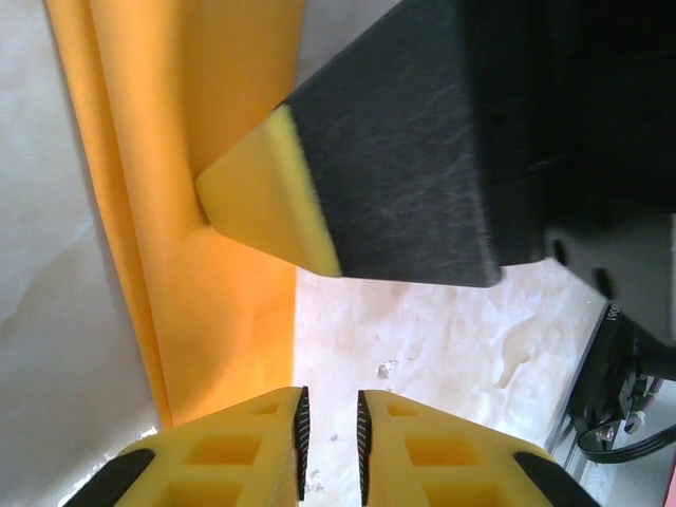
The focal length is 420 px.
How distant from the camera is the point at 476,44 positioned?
0.071m

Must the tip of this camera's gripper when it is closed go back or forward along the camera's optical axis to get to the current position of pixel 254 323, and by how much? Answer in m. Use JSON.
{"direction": "forward", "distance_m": 0.025}

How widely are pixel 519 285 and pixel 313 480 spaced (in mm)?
145

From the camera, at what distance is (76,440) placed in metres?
0.092

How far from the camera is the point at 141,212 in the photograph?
0.314ft

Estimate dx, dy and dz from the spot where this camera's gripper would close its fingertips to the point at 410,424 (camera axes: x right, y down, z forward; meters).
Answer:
(0.013, -0.005, -0.021)

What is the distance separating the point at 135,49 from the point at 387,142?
6.1cm

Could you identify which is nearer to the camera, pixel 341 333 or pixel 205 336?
pixel 205 336

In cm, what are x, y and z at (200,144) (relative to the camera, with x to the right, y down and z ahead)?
(-3.3, -2.9, 10.6)

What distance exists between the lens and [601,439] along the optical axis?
282 mm

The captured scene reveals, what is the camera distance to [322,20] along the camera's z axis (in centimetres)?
13.0

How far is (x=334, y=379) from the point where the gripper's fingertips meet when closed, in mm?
47

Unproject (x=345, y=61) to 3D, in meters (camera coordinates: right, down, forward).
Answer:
(0.002, -0.033, 0.069)

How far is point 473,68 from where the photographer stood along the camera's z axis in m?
0.071

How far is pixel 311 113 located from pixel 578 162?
4.9 centimetres

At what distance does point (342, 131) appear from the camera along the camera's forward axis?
0.241ft

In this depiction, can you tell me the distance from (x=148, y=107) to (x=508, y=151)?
0.078 metres

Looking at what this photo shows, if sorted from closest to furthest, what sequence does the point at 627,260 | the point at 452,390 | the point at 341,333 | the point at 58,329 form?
the point at 627,260 → the point at 58,329 → the point at 341,333 → the point at 452,390

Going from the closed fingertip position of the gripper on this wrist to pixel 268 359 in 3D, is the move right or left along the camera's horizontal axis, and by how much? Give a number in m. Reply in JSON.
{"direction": "left", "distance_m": 0.019}

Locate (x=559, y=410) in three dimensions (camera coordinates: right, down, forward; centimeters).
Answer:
(14.4, 9.7, 26.0)

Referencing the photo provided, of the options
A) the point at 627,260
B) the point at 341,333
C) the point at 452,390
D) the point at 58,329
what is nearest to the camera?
the point at 627,260

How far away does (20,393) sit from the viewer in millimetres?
86

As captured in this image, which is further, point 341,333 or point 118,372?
point 341,333

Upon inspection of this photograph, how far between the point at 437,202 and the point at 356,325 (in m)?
0.076

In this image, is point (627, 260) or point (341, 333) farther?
point (341, 333)

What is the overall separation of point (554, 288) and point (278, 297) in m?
0.192

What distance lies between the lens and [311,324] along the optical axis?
13.2cm
